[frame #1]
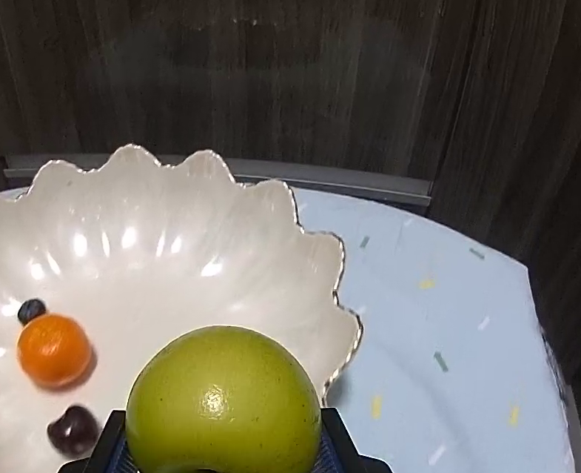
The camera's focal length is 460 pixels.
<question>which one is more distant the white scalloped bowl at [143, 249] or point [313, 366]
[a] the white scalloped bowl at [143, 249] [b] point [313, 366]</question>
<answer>a</answer>
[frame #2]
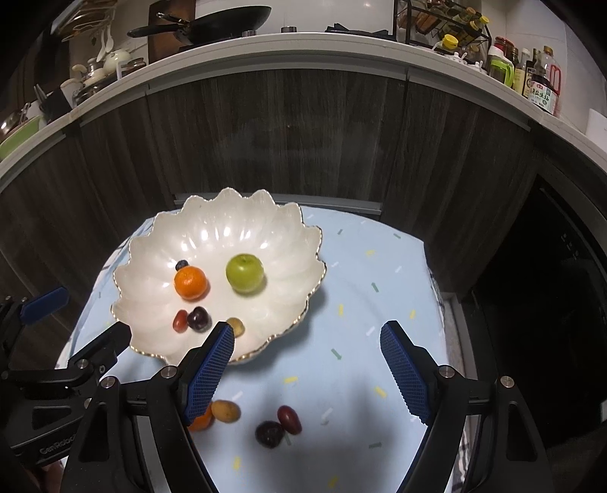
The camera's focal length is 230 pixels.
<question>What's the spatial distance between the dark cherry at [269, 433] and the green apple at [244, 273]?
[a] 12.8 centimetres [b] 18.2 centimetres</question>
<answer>b</answer>
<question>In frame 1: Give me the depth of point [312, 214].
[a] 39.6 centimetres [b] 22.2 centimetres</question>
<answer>a</answer>
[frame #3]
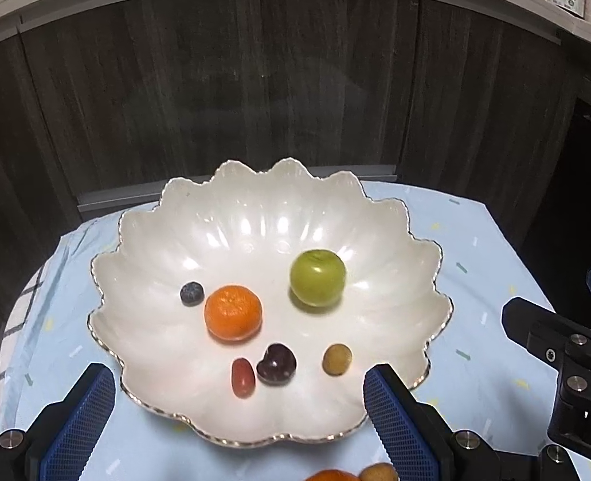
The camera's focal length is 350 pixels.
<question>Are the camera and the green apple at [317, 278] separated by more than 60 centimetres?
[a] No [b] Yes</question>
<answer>a</answer>
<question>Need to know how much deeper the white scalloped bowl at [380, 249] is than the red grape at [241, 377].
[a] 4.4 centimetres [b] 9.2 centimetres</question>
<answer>b</answer>
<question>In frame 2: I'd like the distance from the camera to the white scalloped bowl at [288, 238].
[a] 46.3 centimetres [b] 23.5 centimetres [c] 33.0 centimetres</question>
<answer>c</answer>
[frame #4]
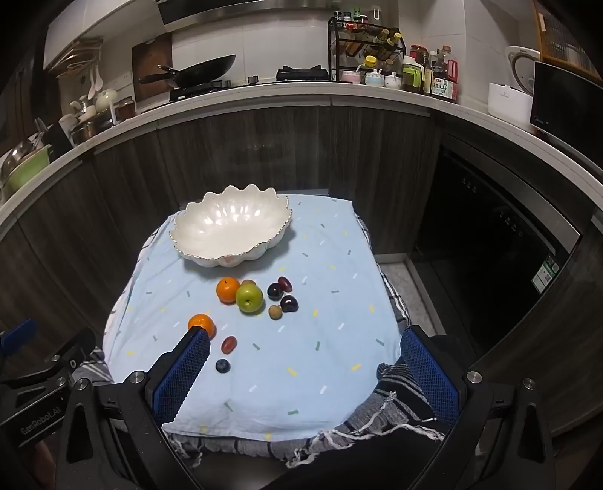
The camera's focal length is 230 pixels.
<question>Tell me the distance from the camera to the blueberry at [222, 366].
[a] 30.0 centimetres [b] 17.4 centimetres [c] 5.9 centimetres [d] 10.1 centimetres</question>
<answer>a</answer>
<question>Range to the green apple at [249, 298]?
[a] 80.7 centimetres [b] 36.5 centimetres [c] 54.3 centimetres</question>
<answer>b</answer>
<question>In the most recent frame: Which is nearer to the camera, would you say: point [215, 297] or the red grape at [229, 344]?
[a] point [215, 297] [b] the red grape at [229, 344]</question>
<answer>b</answer>
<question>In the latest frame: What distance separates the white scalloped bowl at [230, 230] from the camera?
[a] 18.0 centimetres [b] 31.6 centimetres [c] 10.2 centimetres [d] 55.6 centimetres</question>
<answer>d</answer>
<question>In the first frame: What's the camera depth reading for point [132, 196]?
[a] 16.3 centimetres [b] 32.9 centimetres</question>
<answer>b</answer>
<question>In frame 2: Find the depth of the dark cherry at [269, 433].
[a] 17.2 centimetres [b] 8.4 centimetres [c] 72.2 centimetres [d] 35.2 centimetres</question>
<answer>a</answer>
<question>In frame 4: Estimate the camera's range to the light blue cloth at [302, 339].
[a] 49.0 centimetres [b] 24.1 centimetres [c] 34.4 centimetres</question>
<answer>c</answer>
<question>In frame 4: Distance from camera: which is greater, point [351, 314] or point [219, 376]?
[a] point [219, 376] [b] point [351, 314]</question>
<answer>b</answer>
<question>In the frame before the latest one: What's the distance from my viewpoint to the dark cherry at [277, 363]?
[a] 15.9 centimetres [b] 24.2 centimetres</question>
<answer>b</answer>
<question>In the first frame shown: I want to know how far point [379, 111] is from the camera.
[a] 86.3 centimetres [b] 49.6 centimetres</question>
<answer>b</answer>
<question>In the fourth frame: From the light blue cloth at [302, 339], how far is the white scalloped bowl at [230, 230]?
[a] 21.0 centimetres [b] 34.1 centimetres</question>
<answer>b</answer>
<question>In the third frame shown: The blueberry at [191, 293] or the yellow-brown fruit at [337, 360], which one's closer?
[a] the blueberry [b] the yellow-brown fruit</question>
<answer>b</answer>
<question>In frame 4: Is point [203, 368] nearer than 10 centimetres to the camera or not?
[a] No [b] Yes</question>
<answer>a</answer>
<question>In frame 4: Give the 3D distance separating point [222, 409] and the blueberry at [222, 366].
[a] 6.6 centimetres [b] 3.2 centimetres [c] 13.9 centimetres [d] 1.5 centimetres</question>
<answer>a</answer>
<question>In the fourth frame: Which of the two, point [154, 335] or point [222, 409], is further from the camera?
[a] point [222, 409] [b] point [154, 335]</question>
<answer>b</answer>
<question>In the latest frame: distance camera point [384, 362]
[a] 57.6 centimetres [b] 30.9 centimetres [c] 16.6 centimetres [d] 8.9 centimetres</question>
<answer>b</answer>
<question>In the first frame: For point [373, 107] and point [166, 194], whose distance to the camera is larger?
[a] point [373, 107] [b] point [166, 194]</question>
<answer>a</answer>
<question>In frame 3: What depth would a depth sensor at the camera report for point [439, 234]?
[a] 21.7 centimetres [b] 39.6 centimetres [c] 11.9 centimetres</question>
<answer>b</answer>
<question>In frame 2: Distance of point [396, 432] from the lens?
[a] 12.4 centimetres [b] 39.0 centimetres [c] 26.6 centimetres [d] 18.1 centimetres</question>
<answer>d</answer>
